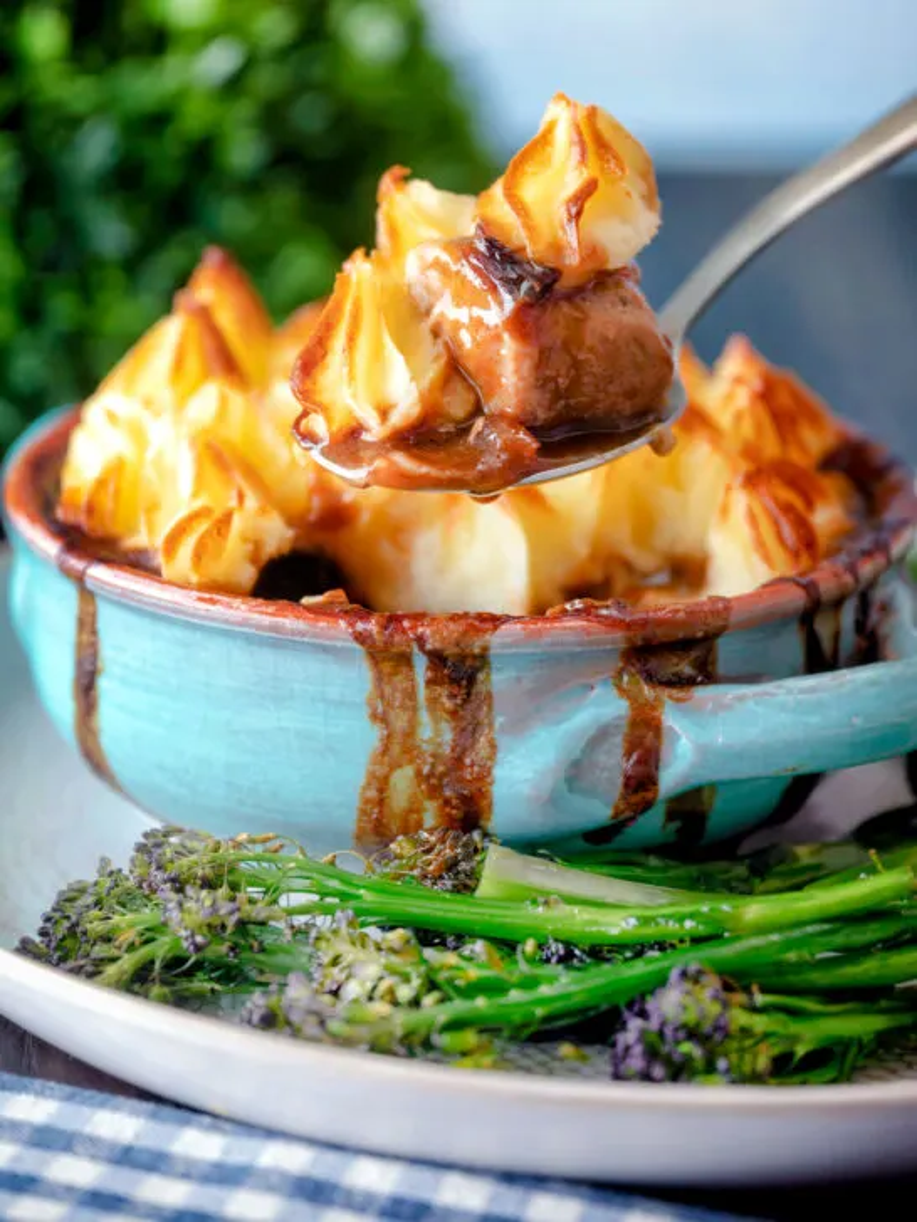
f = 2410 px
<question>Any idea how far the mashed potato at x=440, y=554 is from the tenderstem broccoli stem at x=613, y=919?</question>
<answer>6.2 centimetres</answer>
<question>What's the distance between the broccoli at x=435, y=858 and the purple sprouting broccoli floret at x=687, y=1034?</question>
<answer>4.9 centimetres</answer>
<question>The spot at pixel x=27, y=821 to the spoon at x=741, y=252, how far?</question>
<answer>14.8 centimetres</answer>
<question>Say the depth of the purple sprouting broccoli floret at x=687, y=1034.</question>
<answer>30.2 centimetres</answer>
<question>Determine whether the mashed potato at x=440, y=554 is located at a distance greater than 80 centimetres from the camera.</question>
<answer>No</answer>
